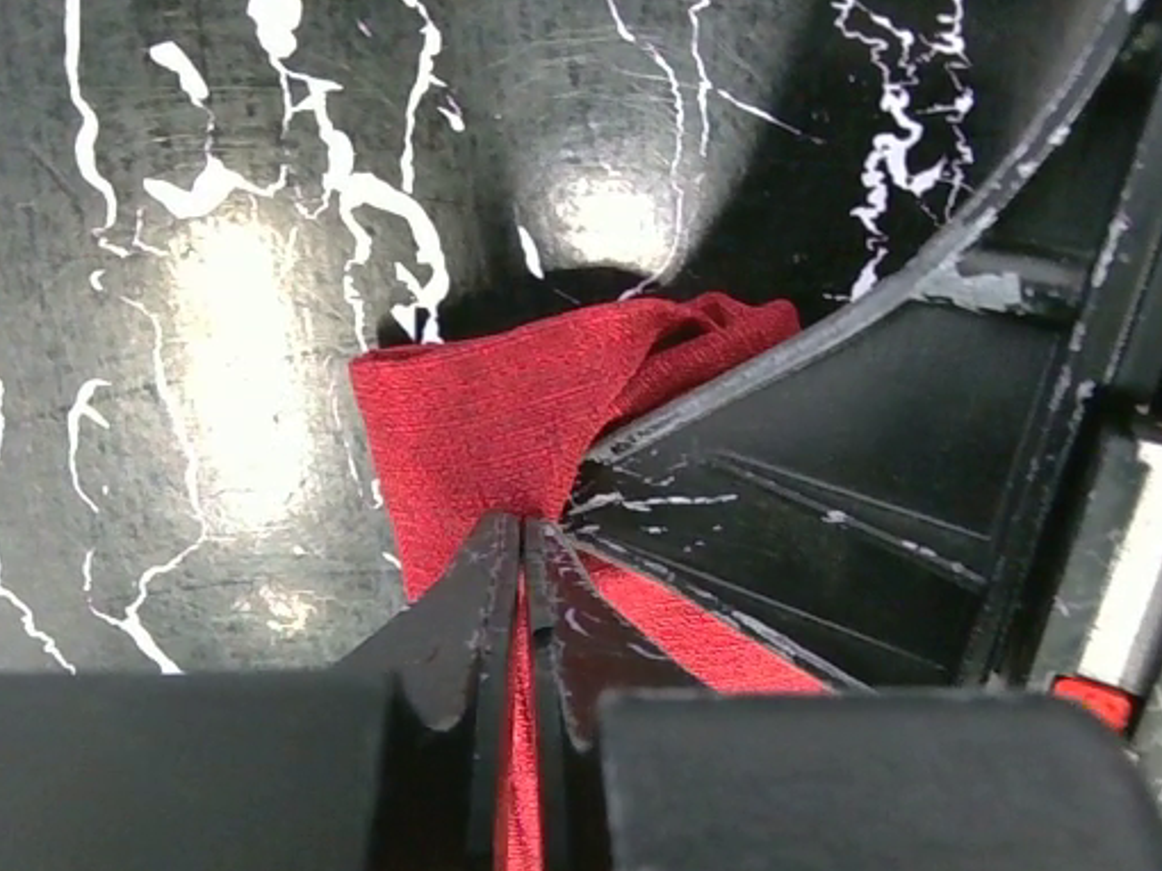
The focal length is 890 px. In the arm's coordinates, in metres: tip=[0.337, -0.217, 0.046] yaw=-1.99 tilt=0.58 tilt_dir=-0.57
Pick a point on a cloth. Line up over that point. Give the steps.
Cloth: at (481, 427)
Spot straight below the gripper: (527, 540)
Gap right in the picture ≈ -0.007 m
Gap up in the picture ≈ 0.018 m
Picture right, in the arm's axes = (cos(yaw), sin(yaw)) = (cos(-1.99), sin(-1.99)) = (-0.407, -0.913)
Picture up, in the arm's axes = (-sin(yaw), cos(yaw)) = (0.913, -0.407)
Move = gap right * picture right + gap up * picture up = -0.007 * (-0.407, -0.913) + 0.018 * (0.913, -0.407) = (0.019, -0.001) m
New position = tip + move = (0.337, -0.217) + (0.019, -0.001) = (0.356, -0.218) m
Length of the move = sqrt(0.019^2 + (-0.001)^2) = 0.019 m
Already lined up (within 0.02 m)? 0.019 < 0.02, so yes
